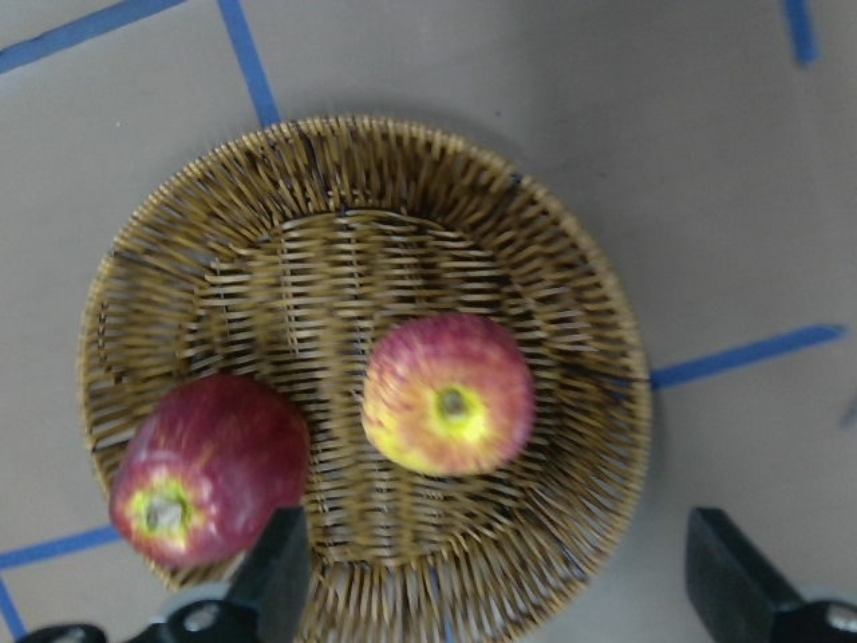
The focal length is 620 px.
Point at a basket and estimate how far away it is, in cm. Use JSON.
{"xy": [316, 233], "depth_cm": 25.8}
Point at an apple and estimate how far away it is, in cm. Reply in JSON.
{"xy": [447, 385], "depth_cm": 21.4}
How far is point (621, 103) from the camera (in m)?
0.257
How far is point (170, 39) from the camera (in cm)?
25.9
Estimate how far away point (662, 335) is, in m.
0.273
